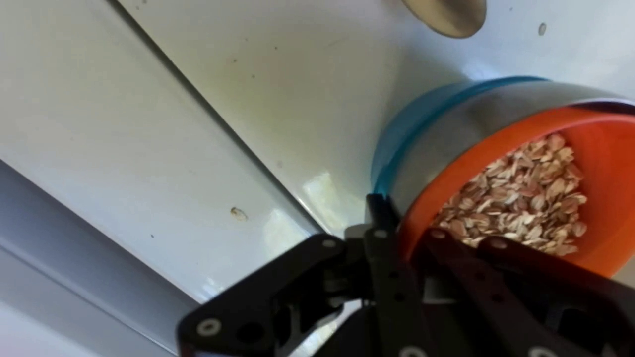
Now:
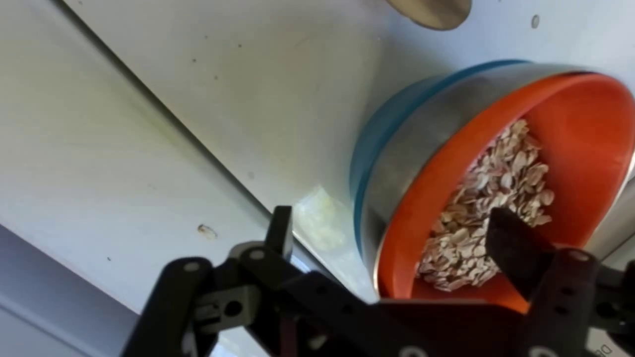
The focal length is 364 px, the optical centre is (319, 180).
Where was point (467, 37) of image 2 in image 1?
[481, 45]
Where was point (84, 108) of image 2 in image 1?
[139, 101]
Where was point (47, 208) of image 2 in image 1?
[102, 188]
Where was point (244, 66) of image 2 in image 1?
[280, 67]
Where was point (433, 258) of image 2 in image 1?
hidden
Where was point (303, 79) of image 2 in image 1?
[331, 80]
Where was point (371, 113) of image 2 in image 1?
[391, 112]
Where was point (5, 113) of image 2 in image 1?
[71, 104]
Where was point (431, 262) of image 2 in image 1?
hidden
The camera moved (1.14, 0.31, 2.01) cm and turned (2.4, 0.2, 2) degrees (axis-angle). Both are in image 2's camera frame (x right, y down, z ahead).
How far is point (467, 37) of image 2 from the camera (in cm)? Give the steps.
Match in image 1: (481, 45)
Lens distortion: small
Without the rotation = (481, 45) rotated by (-2.4, -0.2, -2) degrees = (473, 57)
Disparity in y = 57 − 37 = 20 px
Pixels from centre = 57 − 180 = -123 px
Depth = (focal length × move down − pixels from centre × move ahead) / disparity = (364 × 0.31 − (-123) × 2.01) / 20 = (112.84 − (-247.23)) / 20 = 360.07 / 20 = 18.0 cm
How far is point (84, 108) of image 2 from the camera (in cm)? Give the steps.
Match in image 1: (139, 101)
Lens distortion: small
Without the rotation = (139, 101) rotated by (-2.4, -0.2, -2) degrees = (136, 123)
Disparity in x = 136 − 84 = 52 px
Pixels from centre = 136 − 319 = -183 px
Depth = (focal length × move right − pixels from centre × move ahead) / disparity = (364 × 1.14 − (-183) × 2.01) / 52 = (414.96 − (-367.83)) / 52 = 782.79 / 52 = 15.1 cm
